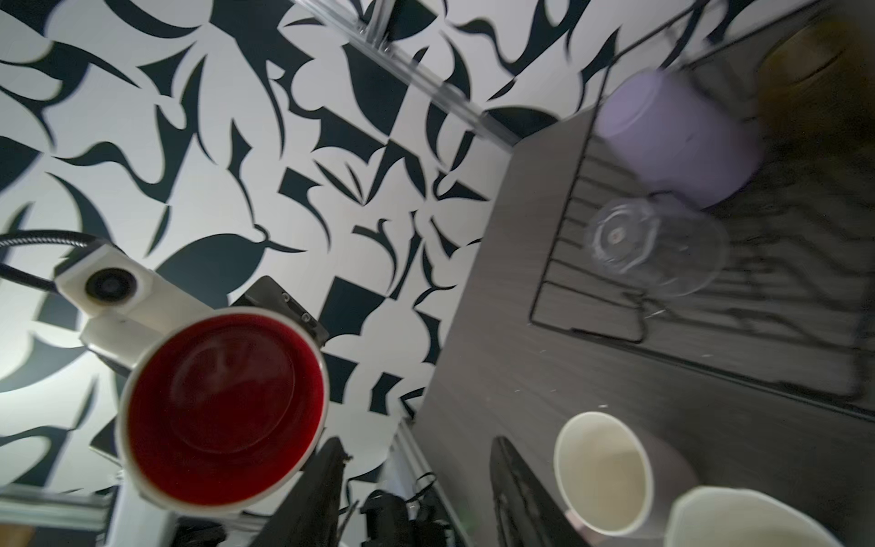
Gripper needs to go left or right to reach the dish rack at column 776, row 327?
right
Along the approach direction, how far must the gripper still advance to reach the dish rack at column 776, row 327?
roughly 5.7 in
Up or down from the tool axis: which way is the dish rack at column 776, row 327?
down
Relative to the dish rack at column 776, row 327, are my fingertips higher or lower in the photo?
lower
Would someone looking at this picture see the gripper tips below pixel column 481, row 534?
no
